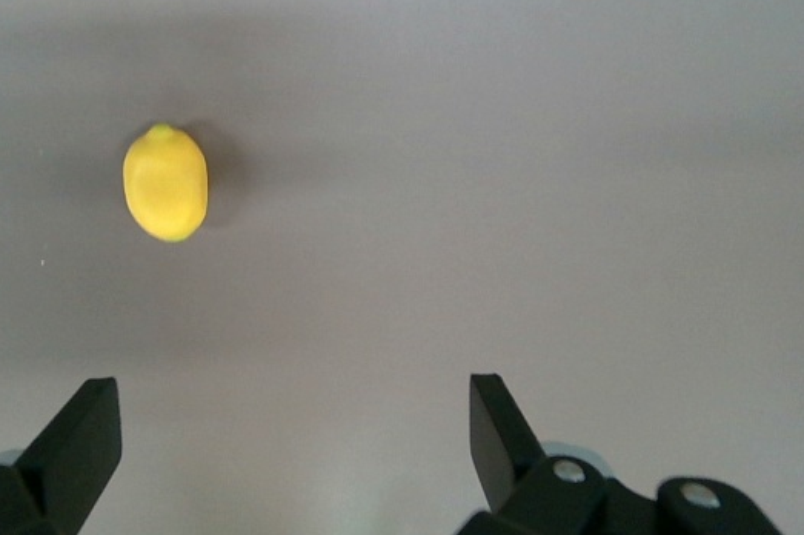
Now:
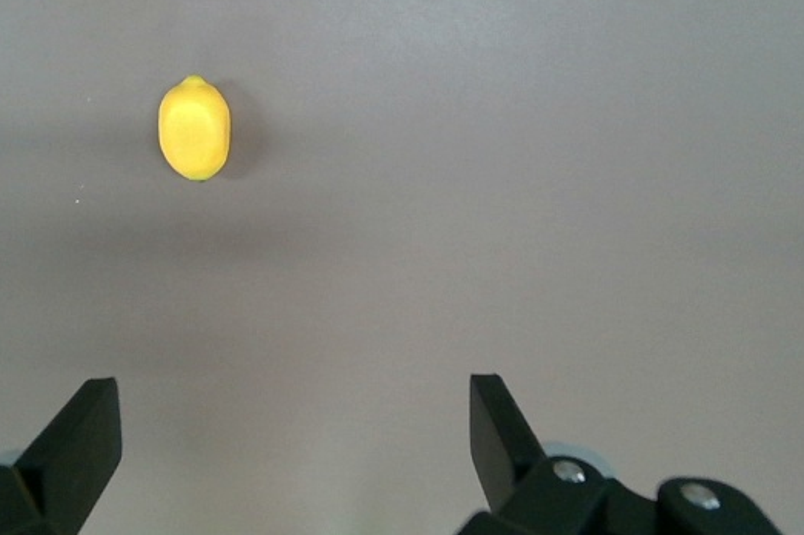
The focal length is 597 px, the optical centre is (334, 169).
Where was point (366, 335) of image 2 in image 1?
[373, 373]
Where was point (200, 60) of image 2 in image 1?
[166, 99]
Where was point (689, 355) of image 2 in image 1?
[712, 366]
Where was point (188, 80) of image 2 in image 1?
[154, 132]
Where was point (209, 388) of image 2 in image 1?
[211, 436]
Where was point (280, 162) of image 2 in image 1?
[267, 204]
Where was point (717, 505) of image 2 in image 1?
on the gripper
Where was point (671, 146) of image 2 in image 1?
[699, 157]
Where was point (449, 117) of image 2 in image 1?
[454, 143]
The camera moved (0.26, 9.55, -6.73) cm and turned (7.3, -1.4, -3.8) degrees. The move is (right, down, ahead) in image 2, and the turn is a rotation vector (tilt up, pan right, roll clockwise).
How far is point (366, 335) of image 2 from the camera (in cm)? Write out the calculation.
In image 1: (373, 373)
Lens distortion: small
Without the rotation = (373, 373) rotated by (-7.3, 1.4, 3.8) degrees = (373, 466)
Disparity in y = 466 − 335 = 131 px
Pixels from centre = 466 − 169 = 297 px
Depth = (focal length × move down − pixels from centre × move ahead) ÷ disparity = (597 × 9.55 − 297 × (-6.73)) ÷ 131 = (5701.35 − (-1998.81)) ÷ 131 = 7700.16 ÷ 131 = 58.8 cm
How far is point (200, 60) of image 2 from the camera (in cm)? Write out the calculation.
In image 1: (166, 99)
Lens distortion: small
Without the rotation = (166, 99) rotated by (-7.3, 1.4, 3.8) degrees = (185, 165)
Disparity in y = 165 − 60 = 105 px
Pixels from centre = 165 − 169 = -4 px
Depth = (focal length × move down − pixels from centre × move ahead) ÷ disparity = (597 × 9.55 − (-4) × (-6.73)) ÷ 105 = (5701.35 − 26.92) ÷ 105 = 5674.43 ÷ 105 = 54.0 cm
